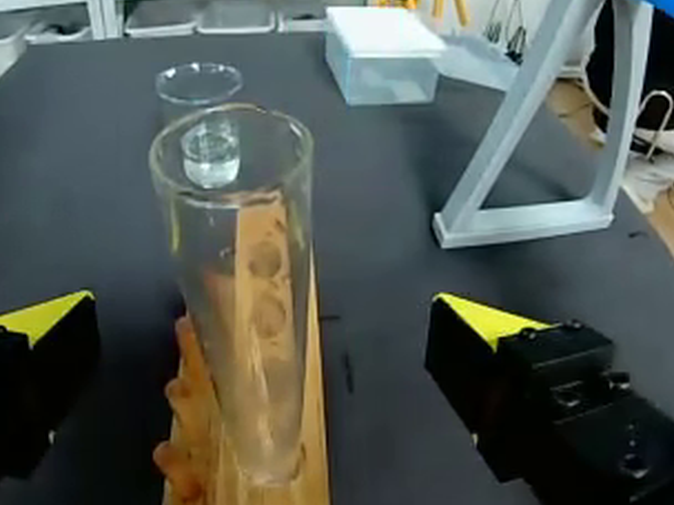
1. Estimate the distance between the camera and the white tip box at pixel (x=389, y=52). Answer in a sentence.
The white tip box at pixel (x=389, y=52) sits about 42.9 cm away.
2. Estimate the distance between the camera and the spot at pixel (x=351, y=34). Answer in a sentence.
The spot at pixel (x=351, y=34) sits about 44.2 cm away.
3. Estimate the distance between the camera and the spot at pixel (x=29, y=49). Answer in a sentence.
The spot at pixel (x=29, y=49) sits about 52.2 cm away.
4. Estimate the distance between the camera and the spot at pixel (x=460, y=49). Answer in a sentence.
The spot at pixel (x=460, y=49) sits about 55.8 cm away.
5. Estimate the distance between the camera and the spot at pixel (x=519, y=151). Answer in a sentence.
The spot at pixel (x=519, y=151) sits about 43.2 cm away.
6. Estimate the distance between the camera and the spot at pixel (x=615, y=366). Answer in a sentence.
The spot at pixel (x=615, y=366) sits about 26.8 cm away.
